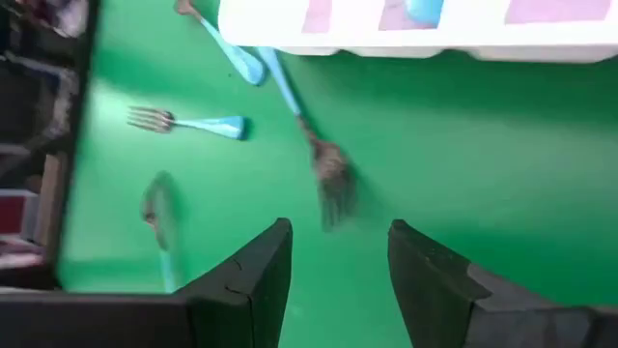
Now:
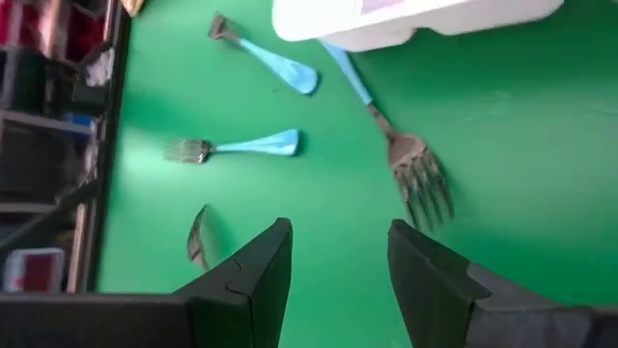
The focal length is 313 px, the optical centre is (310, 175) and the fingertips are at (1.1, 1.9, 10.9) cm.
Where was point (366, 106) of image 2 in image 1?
[295, 117]
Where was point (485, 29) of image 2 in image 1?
[392, 56]
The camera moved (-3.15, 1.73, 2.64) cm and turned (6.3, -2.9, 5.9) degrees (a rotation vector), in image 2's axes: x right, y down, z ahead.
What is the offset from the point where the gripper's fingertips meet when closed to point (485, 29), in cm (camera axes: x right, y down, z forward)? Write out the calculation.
Match in image 1: (392, 56)
Lens distortion: small
Corrected for the turn = (392, 56) rotated by (-6.3, 2.9, -5.9) degrees = (395, 84)
Parallax in x = 395 − 485 = -90 px
Pixels from centre = 395 − 310 = 85 px
Depth = (focal length × move right − pixels from centre × move ahead) / parallax = (313 × (-3.15) − 85 × 2.64) / (-90) = (-985.95 − 224.4) / (-90) = -1210.35 / (-90) = 13.4 cm
Right of the camera = (x − centre x) × depth / focal length = (485 − 310) × 13.4 / 313 = 7.5 cm
Down from the camera = (y − centre y) × depth / focal length = (29 − 175) × 13.4 / 313 = -6.3 cm
From the fingertips = (right, down, depth) − fingertips = (7.5, -6.3, 13.4) − (1.1, 1.9, 10.9) = (6.4, -8.2, 2.5) cm
Between the fingers? no
